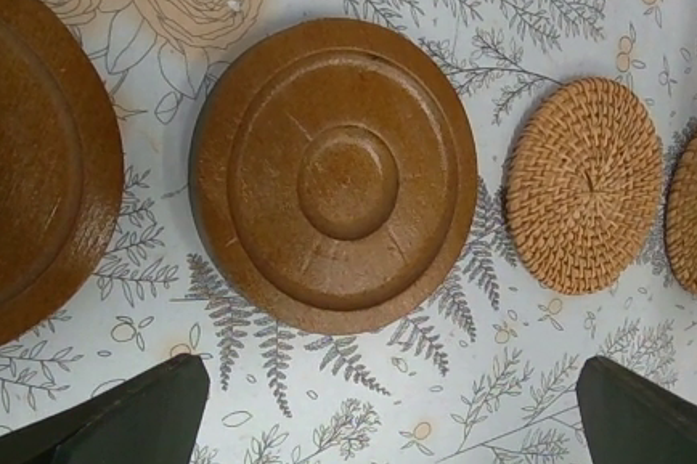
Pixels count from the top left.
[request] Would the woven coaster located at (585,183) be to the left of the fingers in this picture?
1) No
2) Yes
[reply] 1) No
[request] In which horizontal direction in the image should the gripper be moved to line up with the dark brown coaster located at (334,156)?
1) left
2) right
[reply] 1) left
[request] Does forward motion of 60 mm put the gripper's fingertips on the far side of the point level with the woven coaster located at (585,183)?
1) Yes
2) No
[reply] 2) No
